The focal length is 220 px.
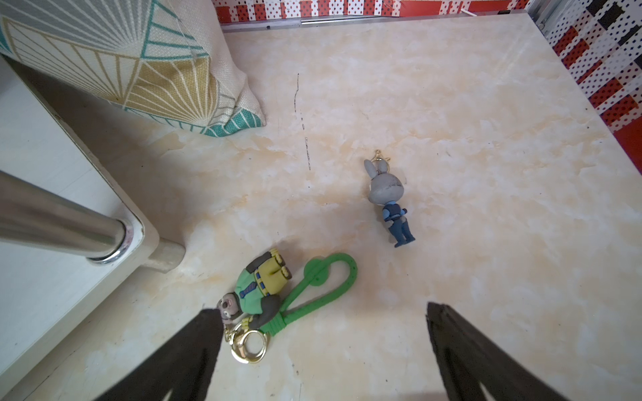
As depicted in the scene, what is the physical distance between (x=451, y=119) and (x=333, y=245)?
206mm

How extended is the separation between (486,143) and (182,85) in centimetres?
32.5

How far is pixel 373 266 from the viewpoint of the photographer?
207mm

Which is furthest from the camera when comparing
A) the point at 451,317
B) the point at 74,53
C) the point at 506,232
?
the point at 506,232

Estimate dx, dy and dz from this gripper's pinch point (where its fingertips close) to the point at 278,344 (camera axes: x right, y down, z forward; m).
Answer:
(-0.038, 0.062, 0.089)

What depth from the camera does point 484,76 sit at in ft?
0.998

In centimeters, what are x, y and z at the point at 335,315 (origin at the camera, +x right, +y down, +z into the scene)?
(1.0, 9.5, 19.2)

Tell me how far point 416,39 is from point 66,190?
0.437 m

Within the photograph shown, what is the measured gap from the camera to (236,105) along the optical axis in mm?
254

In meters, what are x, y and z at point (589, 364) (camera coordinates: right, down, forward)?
(0.205, 0.120, 0.172)

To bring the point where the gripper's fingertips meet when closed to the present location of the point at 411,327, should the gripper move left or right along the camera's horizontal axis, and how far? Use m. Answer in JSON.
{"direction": "right", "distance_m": 0.073}

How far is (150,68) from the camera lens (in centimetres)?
18.5

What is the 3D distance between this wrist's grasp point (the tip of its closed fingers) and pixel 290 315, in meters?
0.105

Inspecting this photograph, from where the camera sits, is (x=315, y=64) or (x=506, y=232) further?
(x=315, y=64)

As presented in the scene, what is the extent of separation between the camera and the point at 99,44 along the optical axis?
0.163m

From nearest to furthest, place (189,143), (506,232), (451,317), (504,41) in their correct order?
(451,317) → (506,232) → (189,143) → (504,41)

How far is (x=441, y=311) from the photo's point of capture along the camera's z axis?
0.088 m

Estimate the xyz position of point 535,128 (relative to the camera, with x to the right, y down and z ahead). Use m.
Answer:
(0.252, -0.076, 0.266)

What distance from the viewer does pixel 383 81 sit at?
306mm

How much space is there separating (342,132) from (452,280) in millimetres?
184

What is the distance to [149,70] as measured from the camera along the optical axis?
18.7 cm

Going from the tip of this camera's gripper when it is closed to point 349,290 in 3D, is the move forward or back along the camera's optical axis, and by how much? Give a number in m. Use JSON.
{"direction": "forward", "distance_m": 0.104}

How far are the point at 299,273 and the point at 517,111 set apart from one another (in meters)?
0.317

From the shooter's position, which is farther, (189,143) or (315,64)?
(315,64)

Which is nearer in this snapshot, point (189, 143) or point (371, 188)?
point (371, 188)

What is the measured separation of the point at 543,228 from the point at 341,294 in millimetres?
204

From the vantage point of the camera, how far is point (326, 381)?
0.173 meters
